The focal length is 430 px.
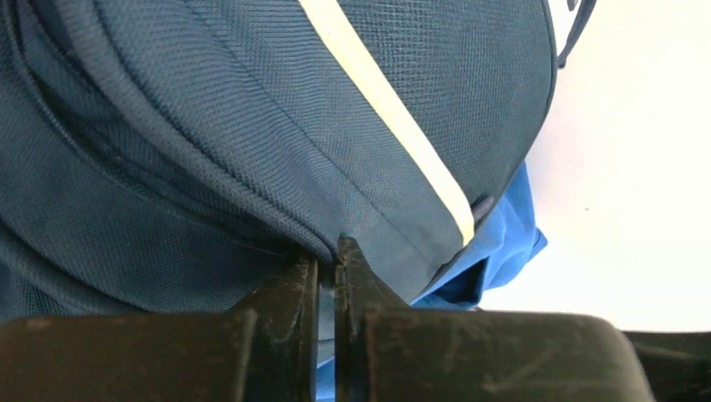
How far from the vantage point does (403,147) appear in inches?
6.06

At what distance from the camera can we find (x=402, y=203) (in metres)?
0.167

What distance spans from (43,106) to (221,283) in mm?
66

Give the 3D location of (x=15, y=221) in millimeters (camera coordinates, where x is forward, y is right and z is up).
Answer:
(101, -84, -5)

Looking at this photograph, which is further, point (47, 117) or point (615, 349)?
point (47, 117)

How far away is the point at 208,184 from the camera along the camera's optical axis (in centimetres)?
10.2

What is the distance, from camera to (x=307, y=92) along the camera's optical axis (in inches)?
4.60

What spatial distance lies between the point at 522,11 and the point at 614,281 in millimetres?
522

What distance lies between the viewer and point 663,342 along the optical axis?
0.204 m

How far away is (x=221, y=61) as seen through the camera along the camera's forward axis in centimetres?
9.6

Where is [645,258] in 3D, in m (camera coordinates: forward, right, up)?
(0.552, 0.358, -0.071)

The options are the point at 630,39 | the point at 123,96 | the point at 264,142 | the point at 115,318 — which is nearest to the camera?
the point at 115,318

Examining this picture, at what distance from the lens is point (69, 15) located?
79mm

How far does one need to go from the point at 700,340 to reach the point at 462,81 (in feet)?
0.525

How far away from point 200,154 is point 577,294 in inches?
25.52

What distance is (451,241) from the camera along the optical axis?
20.9cm

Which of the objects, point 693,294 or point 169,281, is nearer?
point 169,281

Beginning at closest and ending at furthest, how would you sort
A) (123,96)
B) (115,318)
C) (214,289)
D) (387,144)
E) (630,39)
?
1. (115,318)
2. (123,96)
3. (214,289)
4. (387,144)
5. (630,39)

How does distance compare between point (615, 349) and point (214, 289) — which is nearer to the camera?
point (615, 349)

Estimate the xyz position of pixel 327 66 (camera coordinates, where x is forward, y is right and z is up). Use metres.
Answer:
(0.119, -0.008, 0.038)

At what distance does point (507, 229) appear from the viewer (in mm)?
437

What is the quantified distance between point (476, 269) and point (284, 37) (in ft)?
1.079

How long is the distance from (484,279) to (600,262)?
0.286 metres
